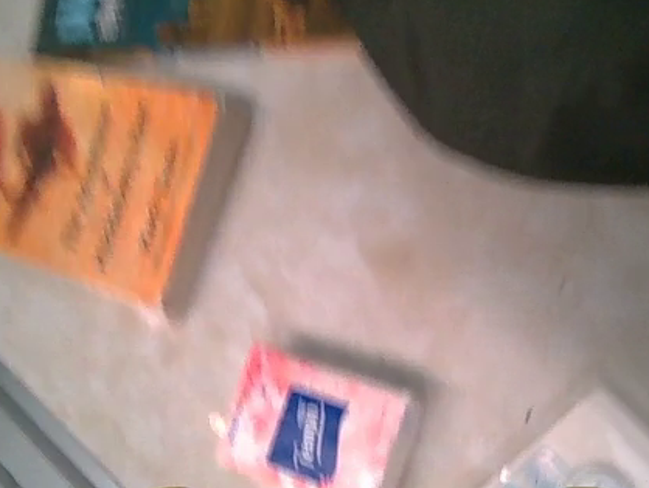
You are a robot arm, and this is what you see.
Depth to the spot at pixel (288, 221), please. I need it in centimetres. 30.0
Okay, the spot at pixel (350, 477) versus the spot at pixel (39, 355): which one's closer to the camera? spot at pixel (350, 477)
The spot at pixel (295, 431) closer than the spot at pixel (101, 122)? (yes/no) Yes
